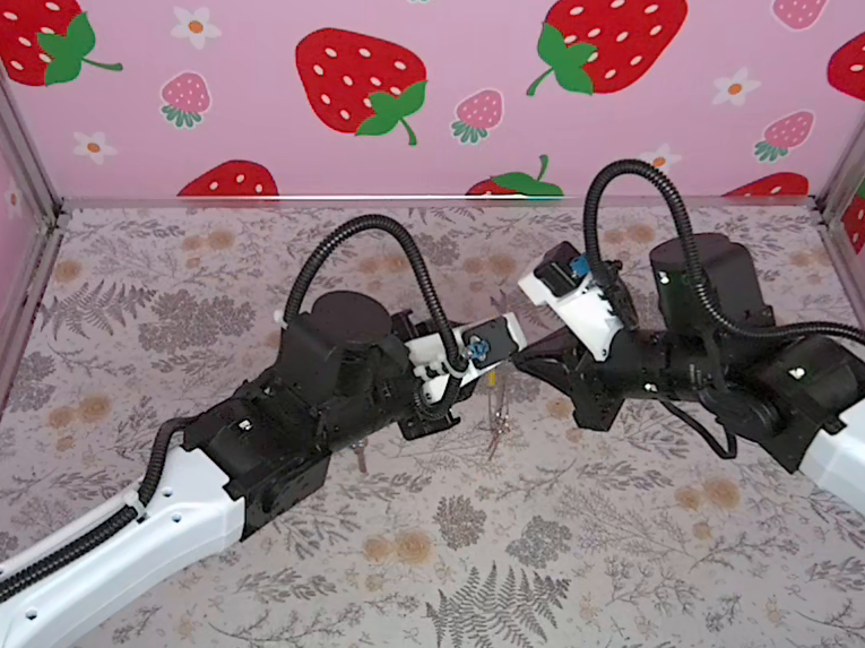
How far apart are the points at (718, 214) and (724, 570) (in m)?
0.55
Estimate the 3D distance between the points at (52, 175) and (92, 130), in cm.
12.3
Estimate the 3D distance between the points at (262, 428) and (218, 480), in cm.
5.2
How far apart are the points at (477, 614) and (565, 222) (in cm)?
59.1
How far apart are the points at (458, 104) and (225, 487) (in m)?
0.76
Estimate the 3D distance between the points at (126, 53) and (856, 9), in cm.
93.7
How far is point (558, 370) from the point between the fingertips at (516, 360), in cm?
4.0
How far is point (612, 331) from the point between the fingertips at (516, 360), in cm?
11.0
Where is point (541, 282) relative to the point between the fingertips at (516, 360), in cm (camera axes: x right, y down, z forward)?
0.6, -7.1, -9.6
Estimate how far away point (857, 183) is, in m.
1.23
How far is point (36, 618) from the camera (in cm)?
44.2
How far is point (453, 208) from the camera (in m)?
1.24
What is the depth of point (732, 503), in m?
0.94
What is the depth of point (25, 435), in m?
1.00
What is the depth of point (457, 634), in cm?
85.2
